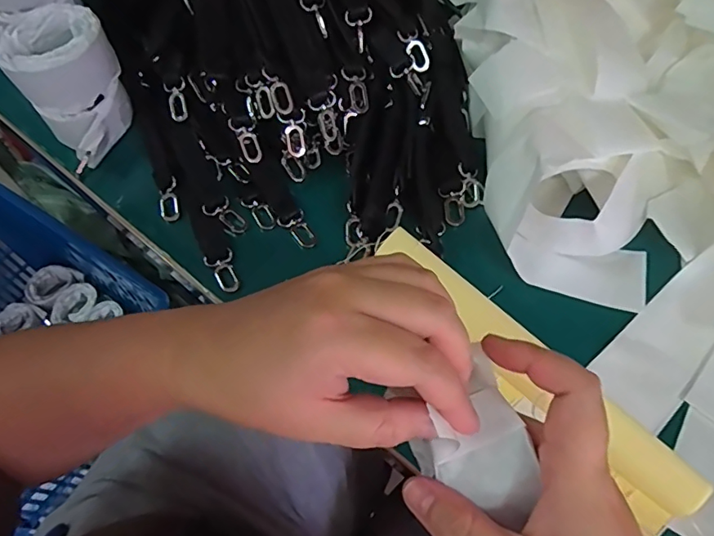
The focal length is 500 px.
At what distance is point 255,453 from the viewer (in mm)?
448

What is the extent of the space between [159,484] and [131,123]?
1.183ft

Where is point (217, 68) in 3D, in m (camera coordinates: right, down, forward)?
(-0.128, -0.183, 0.449)

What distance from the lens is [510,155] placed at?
0.44 m

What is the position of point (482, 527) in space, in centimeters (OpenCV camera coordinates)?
(4.7, 9.9, 19.5)

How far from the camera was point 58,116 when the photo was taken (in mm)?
468

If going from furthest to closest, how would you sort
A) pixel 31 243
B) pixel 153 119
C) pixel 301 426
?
pixel 31 243 > pixel 153 119 > pixel 301 426

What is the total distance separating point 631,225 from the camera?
449 mm

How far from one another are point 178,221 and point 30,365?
0.735 ft

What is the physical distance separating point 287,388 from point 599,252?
33.6cm

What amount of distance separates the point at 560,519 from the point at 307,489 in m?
0.32

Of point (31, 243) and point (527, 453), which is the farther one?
point (31, 243)

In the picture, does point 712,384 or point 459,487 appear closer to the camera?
point 459,487

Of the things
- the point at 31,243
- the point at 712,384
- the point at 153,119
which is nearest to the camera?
the point at 712,384

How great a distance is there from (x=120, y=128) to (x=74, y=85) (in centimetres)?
6.2

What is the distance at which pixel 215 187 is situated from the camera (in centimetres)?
47.1

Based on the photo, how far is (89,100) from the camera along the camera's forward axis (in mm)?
468

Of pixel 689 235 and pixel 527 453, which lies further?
pixel 689 235

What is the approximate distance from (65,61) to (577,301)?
49.1cm

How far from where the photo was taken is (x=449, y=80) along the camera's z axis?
0.51 m

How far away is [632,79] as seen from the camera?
46.6cm

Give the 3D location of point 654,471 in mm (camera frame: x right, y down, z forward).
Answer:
(203, 140, 361)

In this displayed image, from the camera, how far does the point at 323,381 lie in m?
0.19
